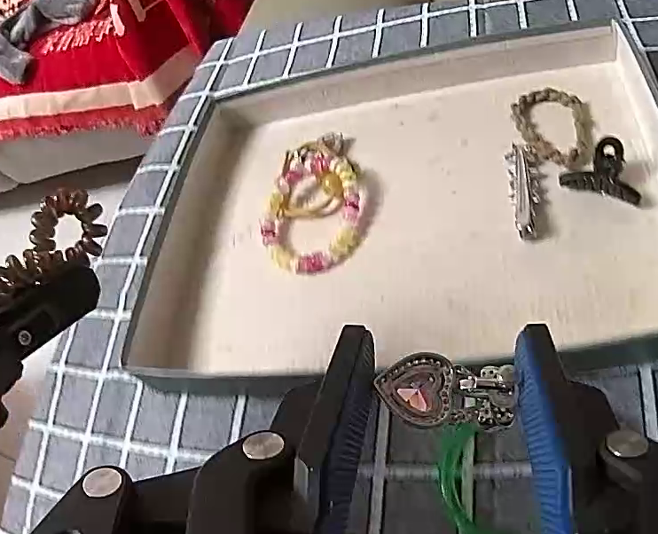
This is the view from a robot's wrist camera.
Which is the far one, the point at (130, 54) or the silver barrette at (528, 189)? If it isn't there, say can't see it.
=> The point at (130, 54).
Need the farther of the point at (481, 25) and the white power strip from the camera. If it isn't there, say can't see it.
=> can't see it
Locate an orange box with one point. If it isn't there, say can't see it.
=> can't see it
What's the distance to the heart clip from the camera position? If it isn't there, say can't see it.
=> Approximately 12.7cm.
